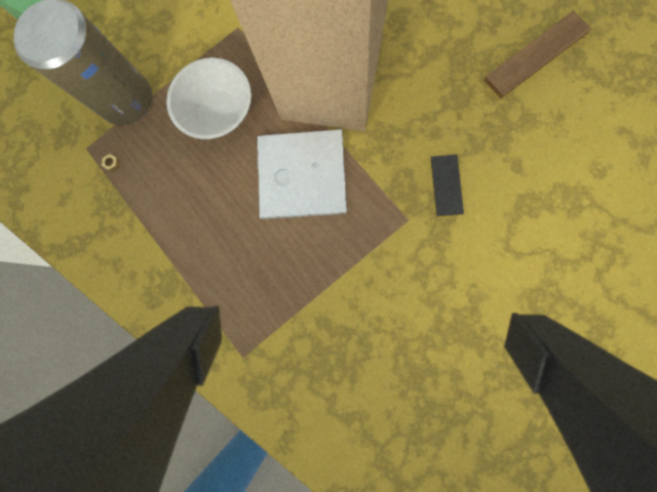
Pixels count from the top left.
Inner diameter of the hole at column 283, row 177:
2.0 centimetres
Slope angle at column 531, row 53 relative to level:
0°
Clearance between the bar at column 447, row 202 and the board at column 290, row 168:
9.3 centimetres
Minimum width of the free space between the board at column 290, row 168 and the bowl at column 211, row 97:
2.4 centimetres
